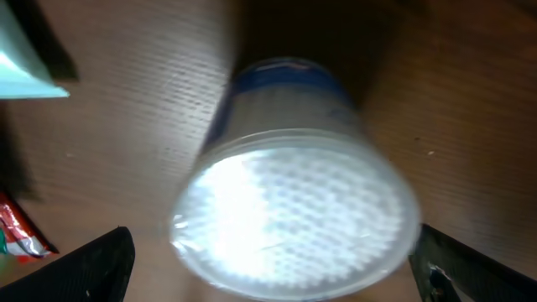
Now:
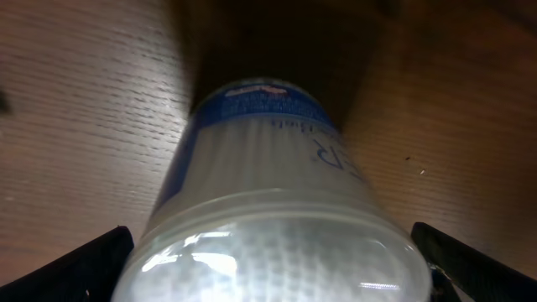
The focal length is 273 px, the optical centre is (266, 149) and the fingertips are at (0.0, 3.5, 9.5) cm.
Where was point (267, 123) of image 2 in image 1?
[292, 91]
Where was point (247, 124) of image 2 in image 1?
[275, 90]
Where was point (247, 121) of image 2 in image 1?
[275, 88]
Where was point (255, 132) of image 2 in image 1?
[281, 98]
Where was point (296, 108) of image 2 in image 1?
[316, 80]
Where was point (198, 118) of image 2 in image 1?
[234, 87]
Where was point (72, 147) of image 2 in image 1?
[122, 112]
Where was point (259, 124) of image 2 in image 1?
[285, 92]
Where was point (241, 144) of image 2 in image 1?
[269, 102]
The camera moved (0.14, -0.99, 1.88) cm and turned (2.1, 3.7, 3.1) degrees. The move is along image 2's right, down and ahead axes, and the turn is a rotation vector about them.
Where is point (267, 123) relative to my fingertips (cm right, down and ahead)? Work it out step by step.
In image 1: (292, 91)
Lens distortion: small
Corrected for the turn = (292, 91) rotated by (-2.1, -3.7, -3.1) degrees = (271, 101)
Shift in y = 101 - 123 = -22 px
Pixels from centre = 101 - 149 = -48 px
Depth = (focal length × move down - pixels from centre × move ahead) / shift = (273 × (-0.99) - (-48) × 1.88) / (-22) = (-270.27 - (-90.24)) / (-22) = -180.03 / (-22) = 8.2 cm
Right of the camera = (x - centre x) × depth / focal length = (267 - 266) × 8.2 / 273 = 0.0 cm
Down from the camera = (y - centre y) × depth / focal length = (123 - 149) × 8.2 / 273 = -0.8 cm
From the fingertips = (right, down, depth) - fingertips = (0.0, -0.8, 8.2) - (0.0, 3.5, 9.5) = (0.0, -4.3, -1.3) cm
Is that point where the fingertips would close? no
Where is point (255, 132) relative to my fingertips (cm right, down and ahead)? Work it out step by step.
In image 1: (281, 98)
Lens distortion: small
Corrected for the turn = (281, 98) rotated by (-2.1, -3.7, -3.1) degrees = (261, 108)
Shift in y = 108 - 132 = -24 px
Pixels from centre = 108 - 149 = -41 px
Depth = (focal length × move down - pixels from centre × move ahead) / shift = (273 × (-0.99) - (-41) × 1.88) / (-24) = (-270.27 - (-77.08)) / (-24) = -193.19 / (-24) = 8.0 cm
Right of the camera = (x - centre x) × depth / focal length = (255 - 266) × 8.0 / 273 = -0.3 cm
Down from the camera = (y - centre y) × depth / focal length = (132 - 149) × 8.0 / 273 = -0.5 cm
From the fingertips = (right, down, depth) - fingertips = (-0.3, -0.5, 8.0) - (0.0, 3.5, 9.5) = (-0.3, -4.0, -1.5) cm
Is that point where the fingertips would close? no
